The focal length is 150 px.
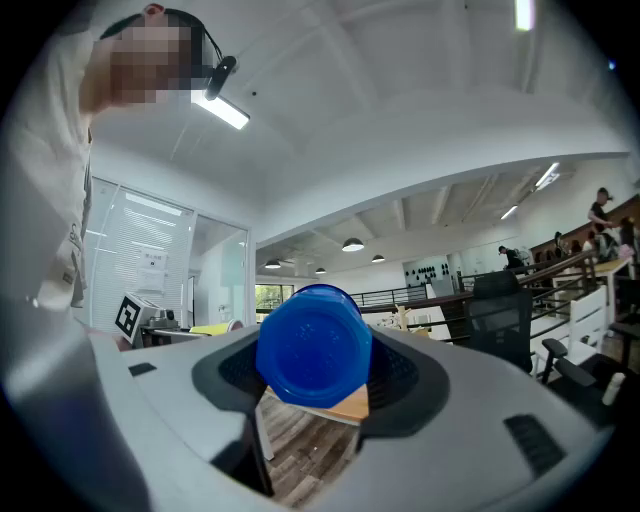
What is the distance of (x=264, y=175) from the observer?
2903 mm

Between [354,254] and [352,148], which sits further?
[354,254]

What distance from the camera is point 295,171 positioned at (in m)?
2.461

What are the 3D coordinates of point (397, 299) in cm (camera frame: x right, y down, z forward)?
(339.8, 208.2, 616.4)

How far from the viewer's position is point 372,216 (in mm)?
5069

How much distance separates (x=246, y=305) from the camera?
85.69 inches

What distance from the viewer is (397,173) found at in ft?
4.992

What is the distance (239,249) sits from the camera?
243.8cm

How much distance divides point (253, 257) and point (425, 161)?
283.0 centimetres

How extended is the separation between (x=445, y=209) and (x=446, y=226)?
1.603 m

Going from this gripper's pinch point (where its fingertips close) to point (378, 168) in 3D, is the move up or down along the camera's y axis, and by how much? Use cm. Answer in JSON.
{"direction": "up", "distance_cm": 109.8}

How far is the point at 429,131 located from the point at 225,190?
3.189m

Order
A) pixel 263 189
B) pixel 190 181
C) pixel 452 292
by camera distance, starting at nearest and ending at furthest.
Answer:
pixel 190 181 < pixel 263 189 < pixel 452 292

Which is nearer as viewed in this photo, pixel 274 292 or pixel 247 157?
pixel 247 157

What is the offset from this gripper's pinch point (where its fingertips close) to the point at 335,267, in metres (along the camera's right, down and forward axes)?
(0.735, 0.696, 7.549)

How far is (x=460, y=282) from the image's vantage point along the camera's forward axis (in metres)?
4.615

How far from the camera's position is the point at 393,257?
6424 millimetres

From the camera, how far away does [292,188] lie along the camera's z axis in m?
2.424

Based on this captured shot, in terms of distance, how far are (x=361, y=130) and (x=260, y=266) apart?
549.6 cm

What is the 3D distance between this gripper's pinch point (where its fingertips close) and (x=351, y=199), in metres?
1.852

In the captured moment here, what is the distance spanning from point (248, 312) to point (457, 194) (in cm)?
595.9

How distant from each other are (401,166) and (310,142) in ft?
5.712

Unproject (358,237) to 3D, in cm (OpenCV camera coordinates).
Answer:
(161.1, -66.6, 640.1)

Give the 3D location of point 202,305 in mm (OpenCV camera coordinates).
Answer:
(-1796, 798, 1873)

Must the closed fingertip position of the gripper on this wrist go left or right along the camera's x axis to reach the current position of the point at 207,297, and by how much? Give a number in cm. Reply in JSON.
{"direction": "left", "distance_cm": 175.4}

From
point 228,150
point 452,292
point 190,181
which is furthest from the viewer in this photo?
point 452,292

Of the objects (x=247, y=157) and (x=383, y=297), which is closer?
(x=247, y=157)
